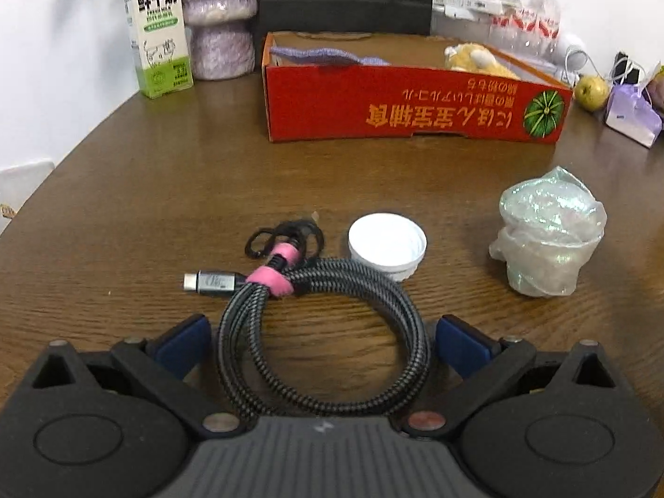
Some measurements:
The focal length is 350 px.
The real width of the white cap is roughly 0.043 m.
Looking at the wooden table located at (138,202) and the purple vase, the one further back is the purple vase.
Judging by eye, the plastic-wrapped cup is 0.146 m from the camera.
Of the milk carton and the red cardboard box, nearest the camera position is the red cardboard box.
